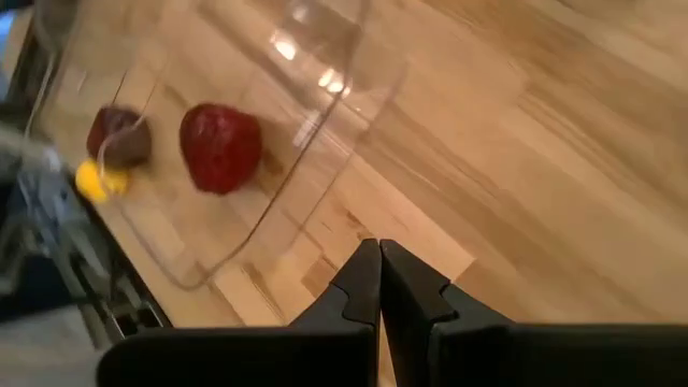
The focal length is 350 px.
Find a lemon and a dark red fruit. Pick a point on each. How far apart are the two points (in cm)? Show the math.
Lemon: pixel (115, 177), depth: about 44.6 cm
Dark red fruit: pixel (220, 141), depth: about 30.3 cm
Difference across the image: about 19.2 cm
Depth difference = 44.6 - 30.3 = 14.3 cm
Straight-line distance = sqrt(difference across the image^2 + depth difference^2) = sqrt(19.2^2 + 14.3^2) = 23.9 cm
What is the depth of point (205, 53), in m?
0.399
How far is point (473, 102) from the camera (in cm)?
26.8
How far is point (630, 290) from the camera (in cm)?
22.5
